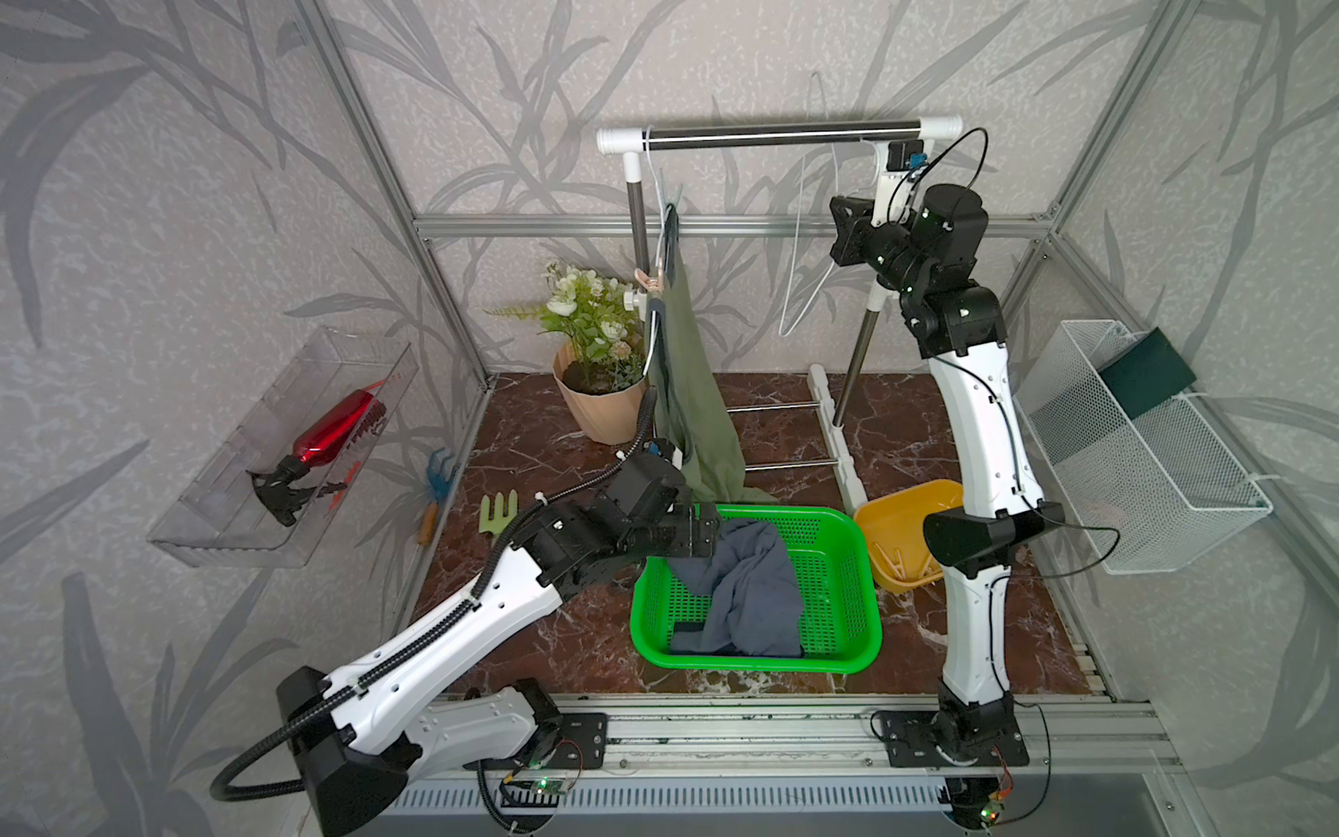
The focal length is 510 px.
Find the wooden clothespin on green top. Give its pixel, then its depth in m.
(649, 284), 0.626 m
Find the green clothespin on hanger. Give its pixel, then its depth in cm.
(678, 200), 84.1 cm
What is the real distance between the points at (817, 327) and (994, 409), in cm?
67.7
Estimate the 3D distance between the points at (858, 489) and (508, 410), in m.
0.781
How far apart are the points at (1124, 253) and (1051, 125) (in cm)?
24.4
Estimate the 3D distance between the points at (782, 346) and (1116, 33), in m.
0.738
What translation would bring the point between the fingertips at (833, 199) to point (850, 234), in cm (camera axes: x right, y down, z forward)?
0.1, 7.7, -7.9
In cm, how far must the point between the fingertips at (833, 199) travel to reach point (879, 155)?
11.1
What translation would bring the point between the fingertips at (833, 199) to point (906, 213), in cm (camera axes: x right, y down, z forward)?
6.1, 5.9, -9.9
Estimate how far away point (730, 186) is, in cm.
92.7
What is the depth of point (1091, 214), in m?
0.901
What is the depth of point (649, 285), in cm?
62.6
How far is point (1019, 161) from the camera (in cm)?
89.1
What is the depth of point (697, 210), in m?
0.962
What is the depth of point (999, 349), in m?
0.536
